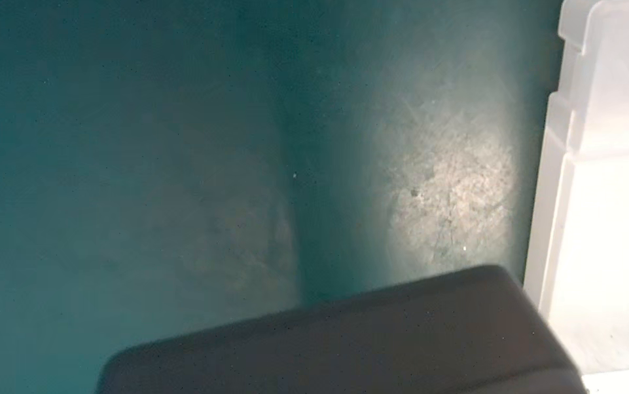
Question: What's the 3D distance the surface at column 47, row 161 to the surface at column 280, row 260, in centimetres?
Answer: 9.2 centimetres

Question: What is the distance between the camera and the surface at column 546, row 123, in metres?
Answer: 0.152 metres

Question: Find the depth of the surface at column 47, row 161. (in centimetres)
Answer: 17.1 centimetres

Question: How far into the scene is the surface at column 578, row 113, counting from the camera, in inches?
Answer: 5.1 inches

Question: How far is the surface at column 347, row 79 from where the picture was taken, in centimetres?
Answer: 15.0 centimetres

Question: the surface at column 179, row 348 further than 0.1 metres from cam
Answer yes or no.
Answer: no

